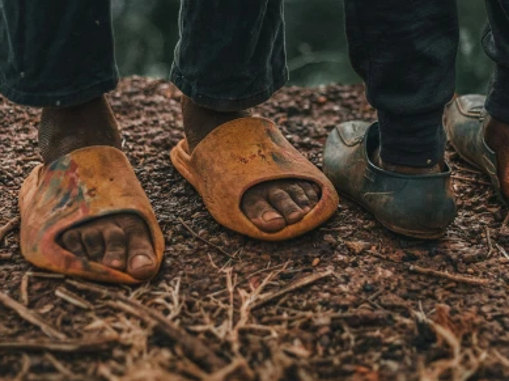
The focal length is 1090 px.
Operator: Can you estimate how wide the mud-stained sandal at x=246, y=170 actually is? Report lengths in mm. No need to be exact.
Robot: 120 millimetres
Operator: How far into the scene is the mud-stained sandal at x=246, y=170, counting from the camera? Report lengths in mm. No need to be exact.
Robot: 1118 millimetres
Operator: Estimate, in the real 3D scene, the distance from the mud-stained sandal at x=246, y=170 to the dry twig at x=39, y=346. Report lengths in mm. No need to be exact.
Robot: 287 millimetres
